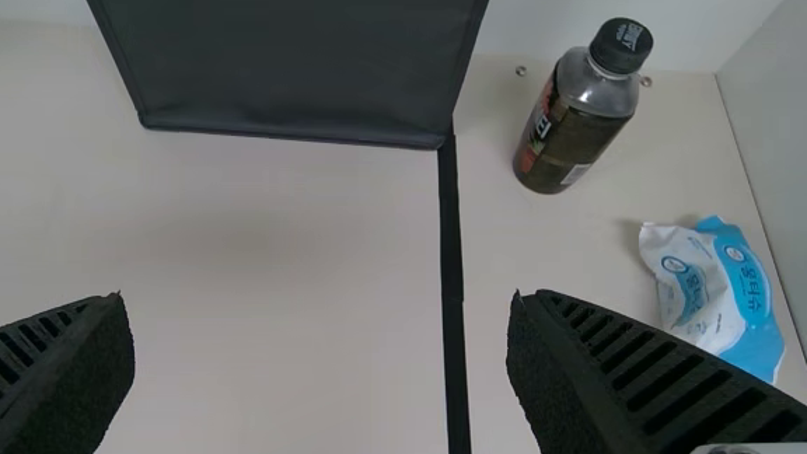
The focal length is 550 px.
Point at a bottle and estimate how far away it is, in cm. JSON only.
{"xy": [590, 94], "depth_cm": 41.5}
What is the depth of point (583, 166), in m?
0.476
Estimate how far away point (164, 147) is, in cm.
51.8
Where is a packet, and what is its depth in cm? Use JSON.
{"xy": [715, 294], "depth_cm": 42.5}
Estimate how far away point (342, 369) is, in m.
0.441
